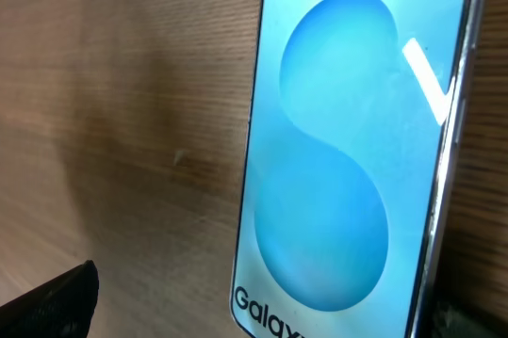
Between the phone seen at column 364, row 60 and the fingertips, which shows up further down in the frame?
the fingertips
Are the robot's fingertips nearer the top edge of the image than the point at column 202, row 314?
yes
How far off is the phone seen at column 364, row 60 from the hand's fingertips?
7.3cm
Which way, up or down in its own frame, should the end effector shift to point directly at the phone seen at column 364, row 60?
up
